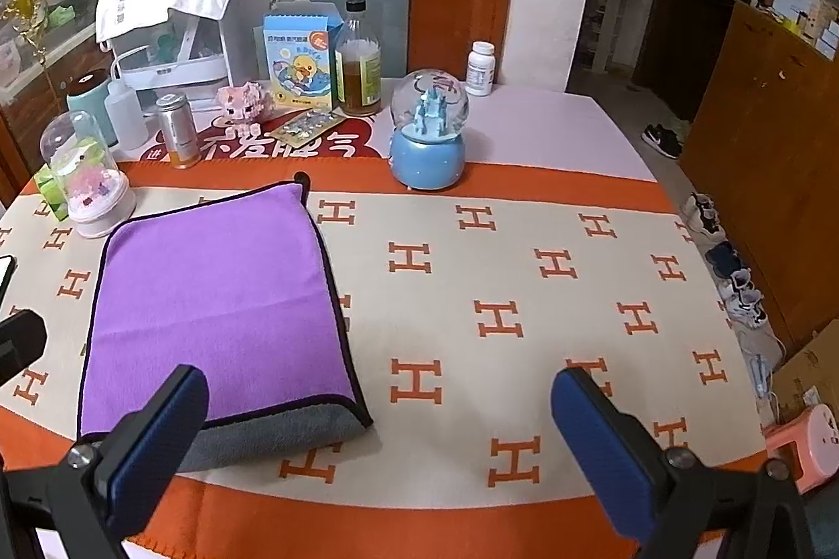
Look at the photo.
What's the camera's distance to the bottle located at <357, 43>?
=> 59.3 centimeters
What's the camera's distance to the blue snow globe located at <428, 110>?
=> 48.6 centimeters
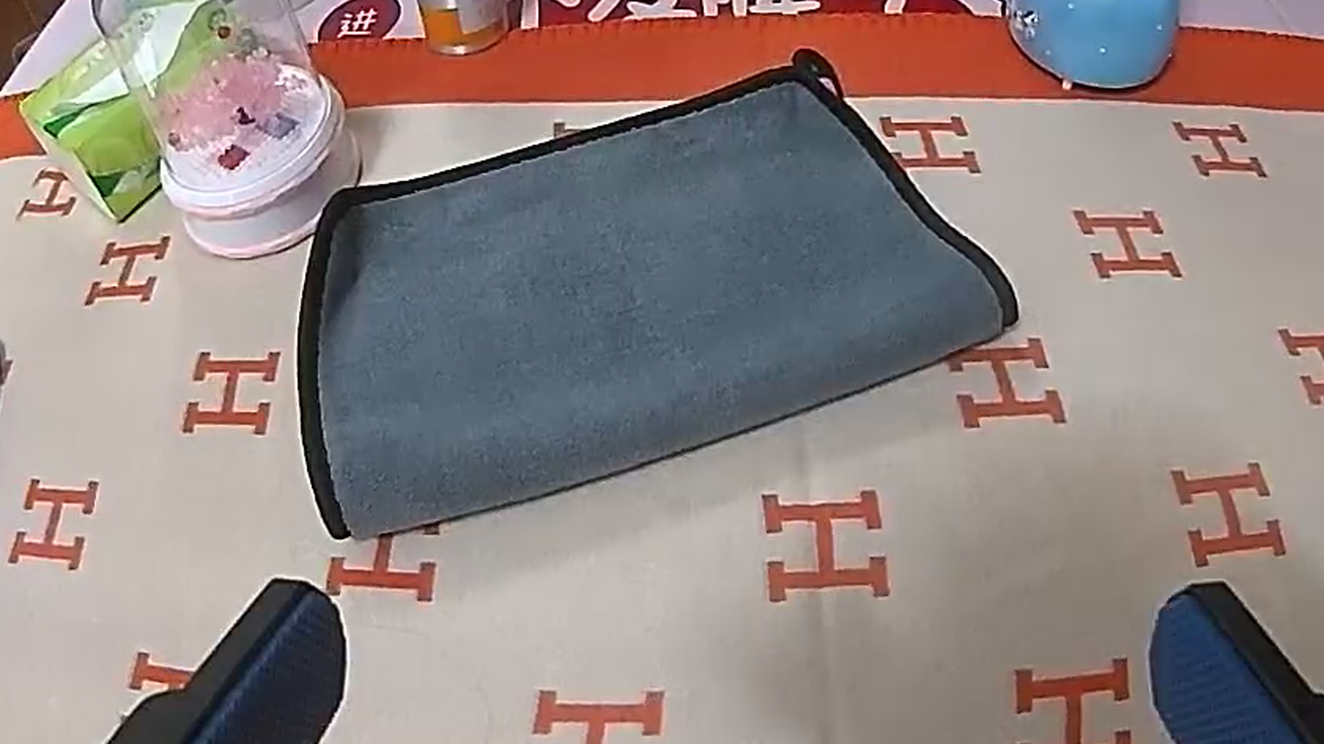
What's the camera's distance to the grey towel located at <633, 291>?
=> 42.4 centimeters
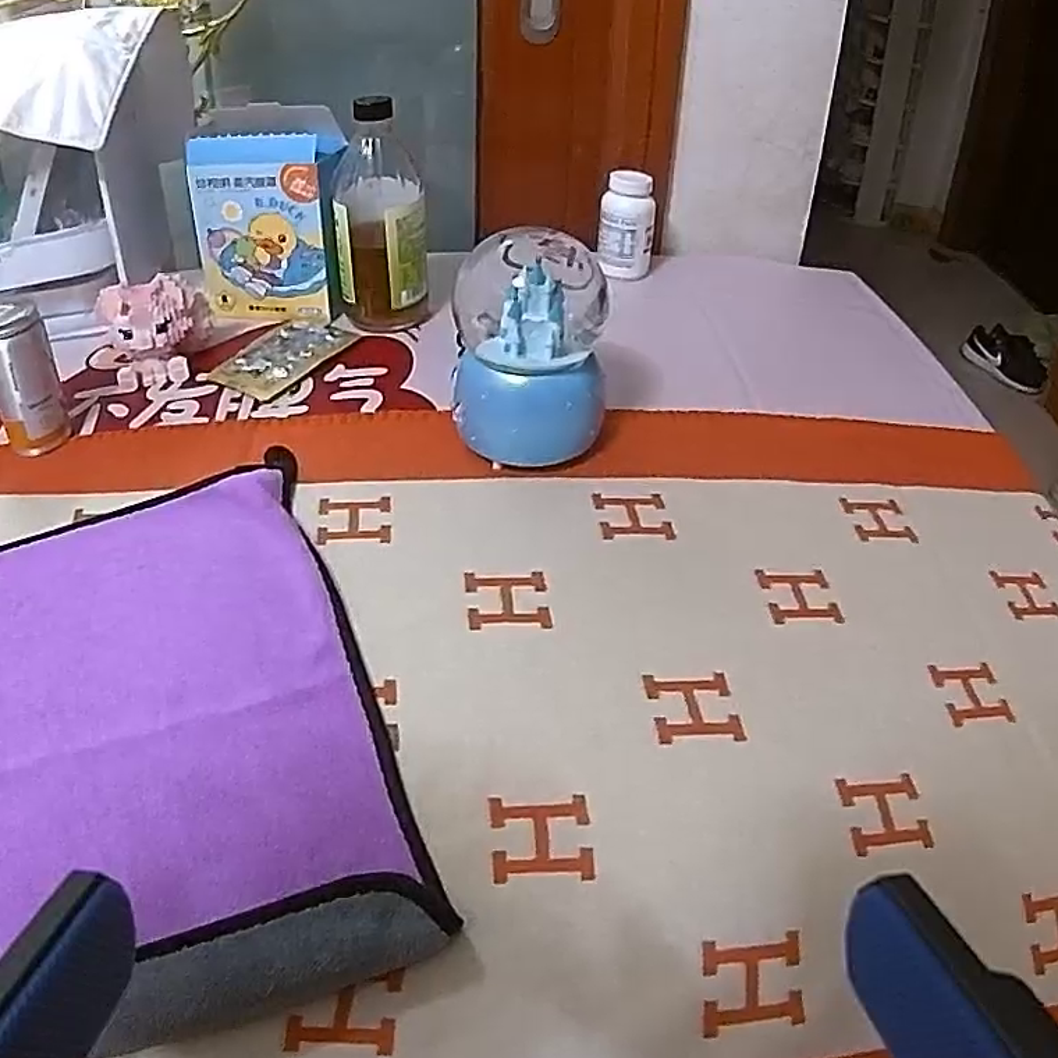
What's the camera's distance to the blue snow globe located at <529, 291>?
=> 49.9 centimeters
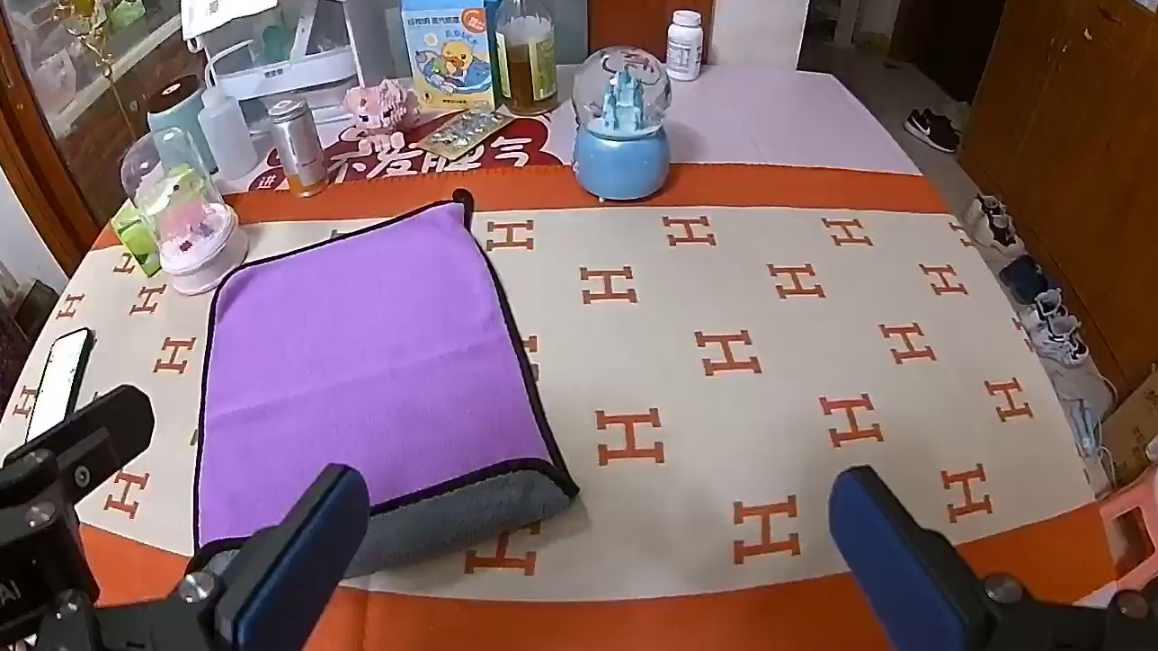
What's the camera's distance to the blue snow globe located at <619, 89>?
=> 50.5 centimeters
